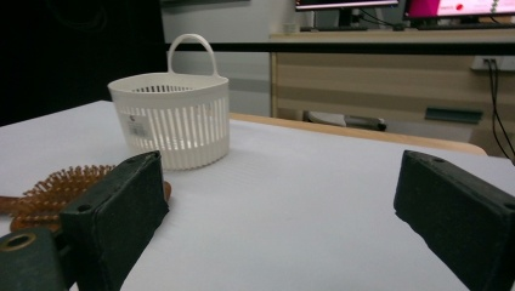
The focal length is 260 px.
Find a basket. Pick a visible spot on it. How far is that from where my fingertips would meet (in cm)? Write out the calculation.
Where the fingertips would meet: at (277, 160), depth ≈ 11.2 cm
Basket: at (170, 104), depth ≈ 28.7 cm
Ahead = object depth - fingertip depth = 28.7 - 11.2 = 17.5 cm
Right of the fingertips ≈ -10.3 cm
Down from the fingertips ≈ -5.1 cm
Distance = √(ahead² + right² + down²) = √(17.5² + (-10.3)² + (-5.1)²) = 20.9 cm
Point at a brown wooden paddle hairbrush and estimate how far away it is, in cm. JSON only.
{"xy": [34, 209], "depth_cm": 23.5}
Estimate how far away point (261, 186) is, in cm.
29.1
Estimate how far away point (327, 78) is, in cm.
140.8
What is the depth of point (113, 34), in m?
1.47
